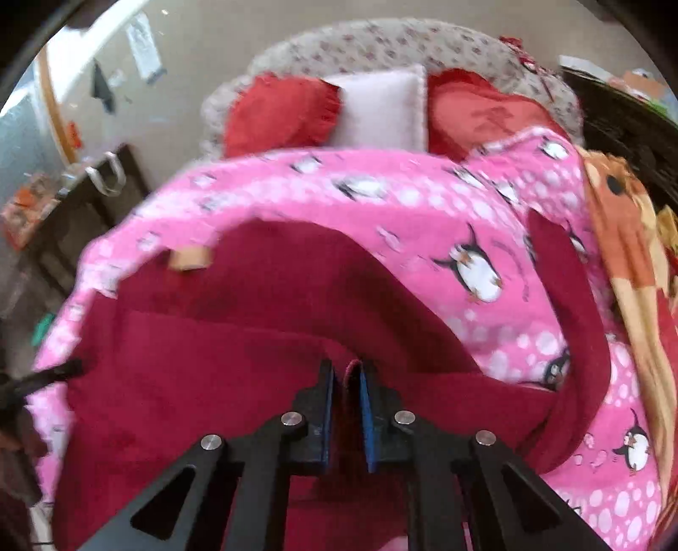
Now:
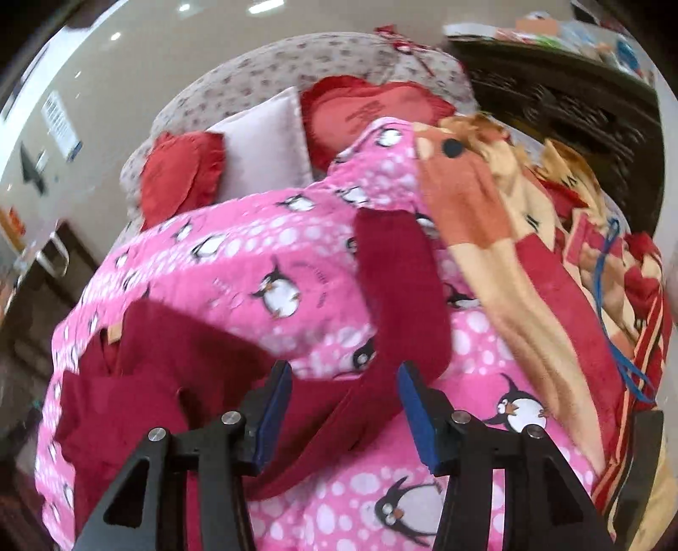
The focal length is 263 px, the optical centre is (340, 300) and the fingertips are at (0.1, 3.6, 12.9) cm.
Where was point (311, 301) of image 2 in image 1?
[515, 291]
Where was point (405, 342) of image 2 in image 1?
[604, 365]
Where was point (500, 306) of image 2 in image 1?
[643, 347]
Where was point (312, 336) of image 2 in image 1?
[509, 332]
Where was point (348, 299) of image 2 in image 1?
[545, 300]
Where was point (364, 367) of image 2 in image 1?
[553, 380]
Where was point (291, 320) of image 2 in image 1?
[490, 307]
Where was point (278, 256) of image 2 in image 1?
[475, 227]
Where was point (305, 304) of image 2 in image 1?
[508, 292]
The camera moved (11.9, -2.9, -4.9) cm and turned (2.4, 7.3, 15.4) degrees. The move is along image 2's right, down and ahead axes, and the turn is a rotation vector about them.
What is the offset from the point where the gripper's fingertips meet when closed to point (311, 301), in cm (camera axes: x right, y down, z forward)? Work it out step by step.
Same point in image 1: (515, 291)
Lens distortion: too large to triangulate
Estimated depth ≈ 21.5 cm
Right of the camera = (x − centre x) × depth / focal length = (311 − 340) × 21.5 / 263 = -2.4 cm
Down from the camera = (y − centre y) × depth / focal length = (301 − 300) × 21.5 / 263 = 0.1 cm
From the fingertips = (right, down, depth) − fingertips = (-2.4, 0.1, 21.5) − (0.1, 3.6, 12.9) = (-2.5, -3.5, 8.6) cm
Would the fingertips close on that exact spot? no
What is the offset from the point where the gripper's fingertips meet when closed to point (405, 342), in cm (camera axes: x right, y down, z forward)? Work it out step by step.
Same point in image 1: (604, 365)
Lens distortion: too large to triangulate
Estimated depth ≈ 18.6 cm
Right of the camera ≈ 4.7 cm
Down from the camera ≈ 3.1 cm
From the fingertips = (right, down, depth) − fingertips = (4.7, 3.1, 18.6) − (0.1, 3.6, 12.9) = (4.6, -0.5, 5.7) cm
Would the fingertips close on that exact spot? no
